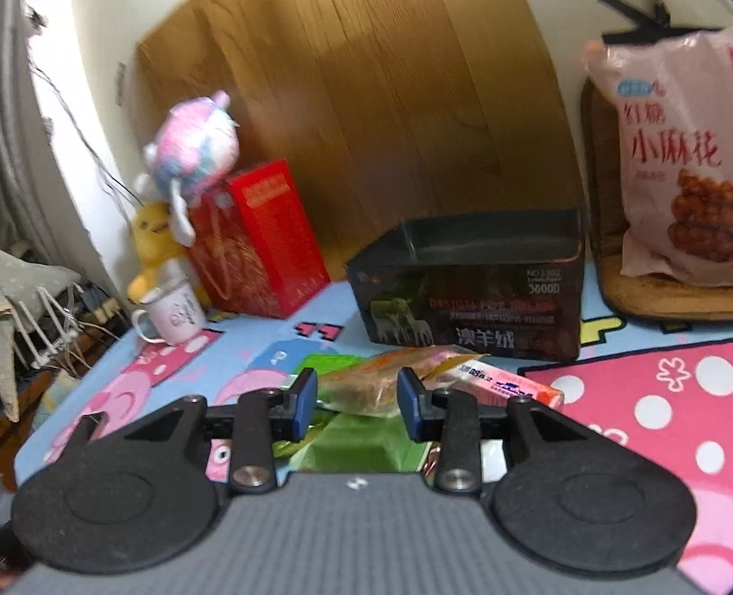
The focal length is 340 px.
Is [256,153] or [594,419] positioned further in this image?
[256,153]

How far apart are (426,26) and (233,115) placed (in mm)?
330

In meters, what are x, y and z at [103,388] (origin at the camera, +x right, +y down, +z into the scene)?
(-0.414, 0.147, 0.424)

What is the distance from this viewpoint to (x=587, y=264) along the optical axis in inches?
13.43

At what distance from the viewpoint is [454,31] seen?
0.288m

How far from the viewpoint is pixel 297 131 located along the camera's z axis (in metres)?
0.447

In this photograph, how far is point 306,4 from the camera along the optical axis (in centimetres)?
32.9

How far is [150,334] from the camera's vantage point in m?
0.516

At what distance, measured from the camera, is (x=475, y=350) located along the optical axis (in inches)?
11.04

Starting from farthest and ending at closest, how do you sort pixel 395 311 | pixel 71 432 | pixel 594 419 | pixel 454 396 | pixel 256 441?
pixel 71 432
pixel 395 311
pixel 594 419
pixel 454 396
pixel 256 441

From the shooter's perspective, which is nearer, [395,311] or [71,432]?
[395,311]

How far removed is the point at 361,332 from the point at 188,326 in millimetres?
299

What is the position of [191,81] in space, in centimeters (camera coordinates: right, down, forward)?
(-29.6, -36.9, 45.7)

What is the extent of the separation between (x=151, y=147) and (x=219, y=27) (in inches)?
9.60

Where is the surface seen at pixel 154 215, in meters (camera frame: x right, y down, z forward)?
(-0.359, -0.139, 0.503)

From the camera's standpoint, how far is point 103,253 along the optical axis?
0.663m

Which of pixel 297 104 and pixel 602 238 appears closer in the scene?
pixel 602 238

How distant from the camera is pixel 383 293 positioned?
11.57 inches

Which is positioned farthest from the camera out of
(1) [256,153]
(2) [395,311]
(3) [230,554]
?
(1) [256,153]

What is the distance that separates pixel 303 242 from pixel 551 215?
1.073ft

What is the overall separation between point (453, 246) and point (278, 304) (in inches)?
9.26

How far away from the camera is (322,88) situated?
1.292 feet

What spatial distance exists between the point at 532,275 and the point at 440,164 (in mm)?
225
